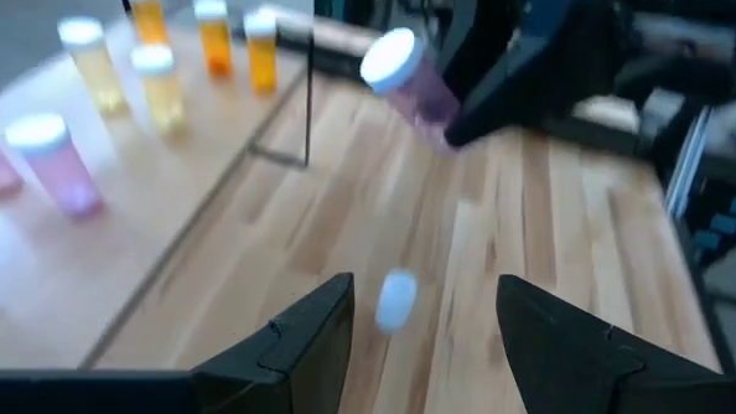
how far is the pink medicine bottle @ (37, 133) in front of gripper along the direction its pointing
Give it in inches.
4.8 inches
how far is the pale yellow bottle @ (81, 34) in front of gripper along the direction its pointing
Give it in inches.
8.4 inches
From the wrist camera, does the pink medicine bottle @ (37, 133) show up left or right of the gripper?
Left
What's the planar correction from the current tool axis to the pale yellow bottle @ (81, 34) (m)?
Left by 0.235 metres and up by 0.086 metres
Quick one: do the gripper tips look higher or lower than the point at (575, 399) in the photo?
Higher
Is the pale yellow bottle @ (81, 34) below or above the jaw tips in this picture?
Above
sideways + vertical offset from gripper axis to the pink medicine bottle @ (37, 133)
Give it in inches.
Left by 8.1 inches and up by 1.1 inches
